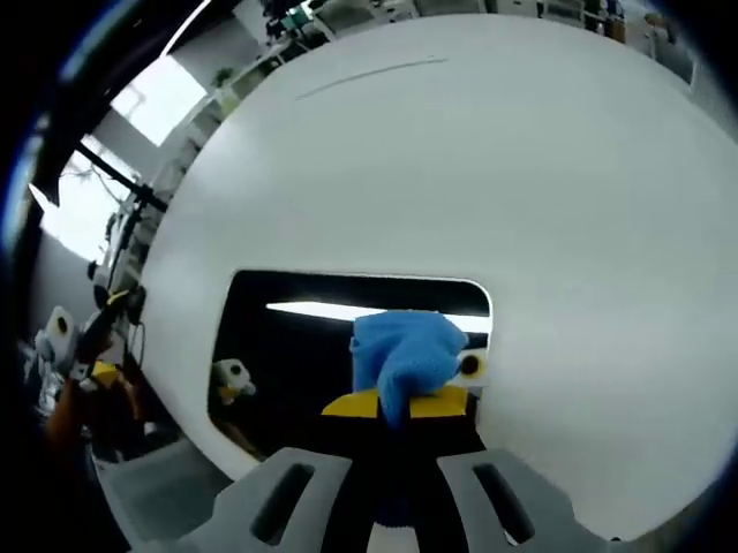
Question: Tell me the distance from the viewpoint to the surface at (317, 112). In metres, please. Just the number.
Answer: 0.294

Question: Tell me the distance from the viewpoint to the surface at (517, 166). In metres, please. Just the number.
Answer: 0.154

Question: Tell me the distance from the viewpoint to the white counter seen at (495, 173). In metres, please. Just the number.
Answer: 0.159

